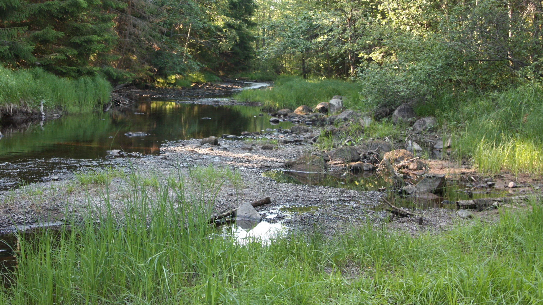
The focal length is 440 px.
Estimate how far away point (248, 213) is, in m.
5.730
